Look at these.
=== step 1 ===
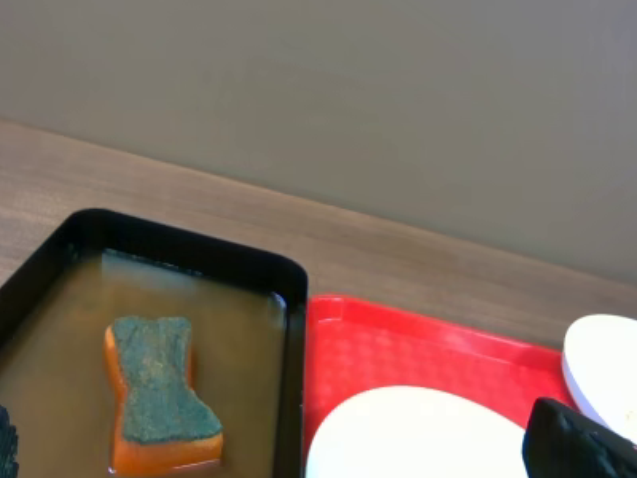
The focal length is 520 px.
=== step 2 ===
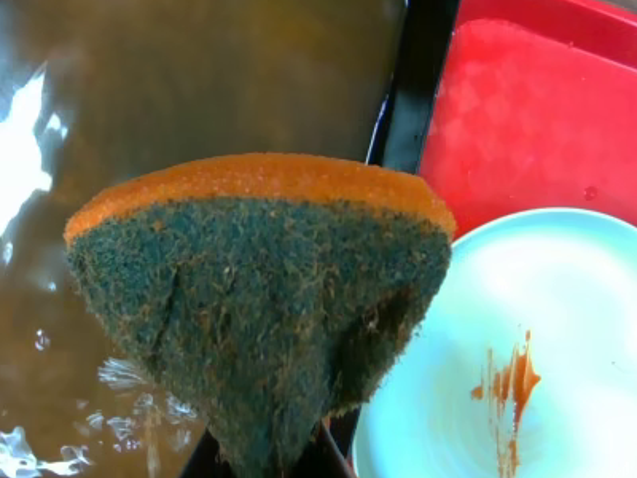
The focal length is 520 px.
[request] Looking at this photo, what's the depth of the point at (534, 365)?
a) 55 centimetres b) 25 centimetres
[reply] b
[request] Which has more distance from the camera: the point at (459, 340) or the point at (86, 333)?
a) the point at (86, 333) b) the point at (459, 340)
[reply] b
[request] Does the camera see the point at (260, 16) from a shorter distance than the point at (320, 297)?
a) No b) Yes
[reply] a
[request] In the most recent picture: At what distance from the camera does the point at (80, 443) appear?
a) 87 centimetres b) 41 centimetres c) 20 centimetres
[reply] c
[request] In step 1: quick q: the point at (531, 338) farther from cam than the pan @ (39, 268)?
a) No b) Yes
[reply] b
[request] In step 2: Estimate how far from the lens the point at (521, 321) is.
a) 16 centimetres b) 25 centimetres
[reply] b
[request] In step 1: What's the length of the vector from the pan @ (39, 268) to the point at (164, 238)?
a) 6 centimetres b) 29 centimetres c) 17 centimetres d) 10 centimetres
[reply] d
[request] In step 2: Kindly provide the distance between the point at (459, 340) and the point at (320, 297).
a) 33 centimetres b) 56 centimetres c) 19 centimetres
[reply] c
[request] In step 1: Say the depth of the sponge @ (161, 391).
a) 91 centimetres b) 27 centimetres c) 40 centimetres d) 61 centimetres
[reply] b
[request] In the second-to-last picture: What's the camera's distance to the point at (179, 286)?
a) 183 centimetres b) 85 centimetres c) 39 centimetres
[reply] c
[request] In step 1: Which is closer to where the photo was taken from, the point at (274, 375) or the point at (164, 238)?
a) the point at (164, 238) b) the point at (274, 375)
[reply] b
